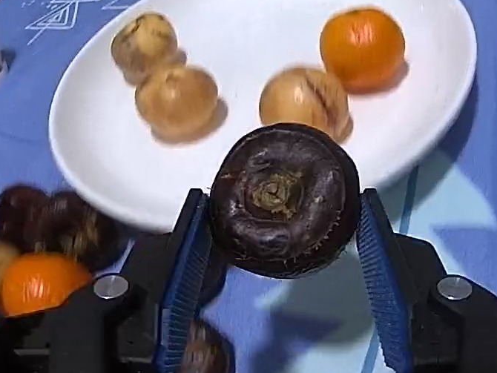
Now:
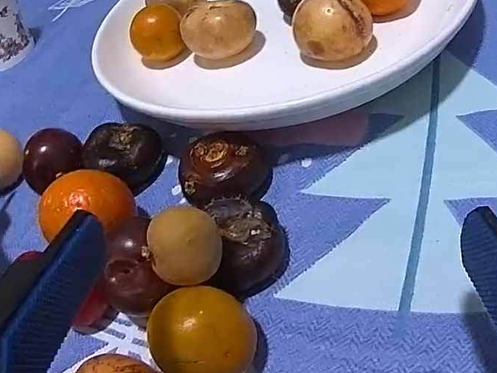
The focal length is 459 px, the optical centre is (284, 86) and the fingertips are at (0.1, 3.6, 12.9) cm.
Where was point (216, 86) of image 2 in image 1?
[170, 171]
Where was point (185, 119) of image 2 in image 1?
[128, 217]
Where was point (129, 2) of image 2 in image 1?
[99, 43]
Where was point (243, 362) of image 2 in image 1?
out of view
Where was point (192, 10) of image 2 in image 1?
[148, 78]
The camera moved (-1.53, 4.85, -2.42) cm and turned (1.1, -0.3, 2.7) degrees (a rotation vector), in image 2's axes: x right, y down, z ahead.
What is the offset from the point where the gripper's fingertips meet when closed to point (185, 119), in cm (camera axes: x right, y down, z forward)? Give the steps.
Match in image 1: (128, 217)
Lens distortion: too large to triangulate
Depth ~ 20.3 cm
Right of the camera = (x - centre x) * depth / focal length = (185 - 284) * 20.3 / 459 = -4.4 cm
Down from the camera = (y - centre y) * depth / focal length = (119 - 86) * 20.3 / 459 = 1.5 cm
From the fingertips = (right, down, depth) - fingertips = (-4.4, 1.5, 20.3) - (0.1, 3.6, 12.9) = (-4.5, -2.1, 7.4) cm
Between the fingers? no
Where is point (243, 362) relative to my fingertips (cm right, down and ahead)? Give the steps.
Match in image 1: out of view, so can't triangulate
Depth ~ 13.0 cm
Right of the camera ~ -1.3 cm
Down from the camera ~ 9.0 cm
From the fingertips = (right, down, depth) - fingertips = (-1.3, 9.0, 13.0) - (0.1, 3.6, 12.9) = (-1.4, 5.4, 0.1) cm
Between the fingers? no
